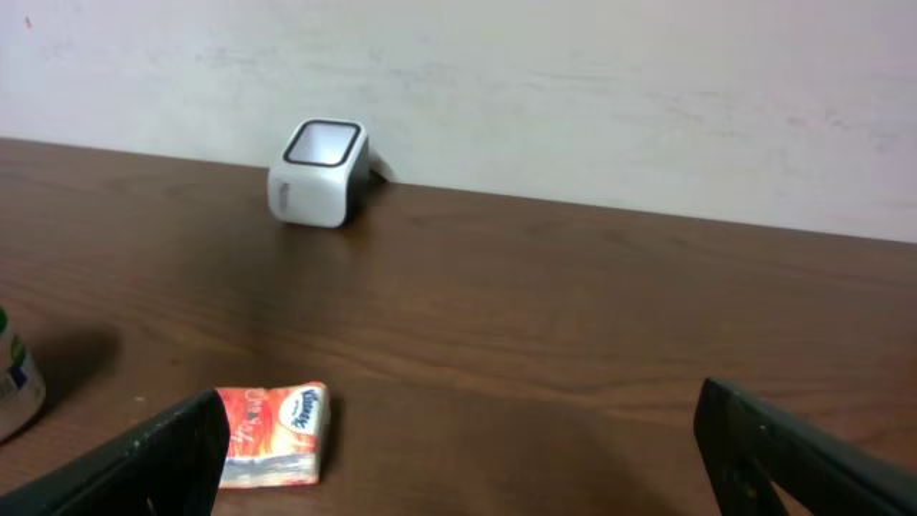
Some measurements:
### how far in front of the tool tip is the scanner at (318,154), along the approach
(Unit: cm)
42.3 cm ahead.

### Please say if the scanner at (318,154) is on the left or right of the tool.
left

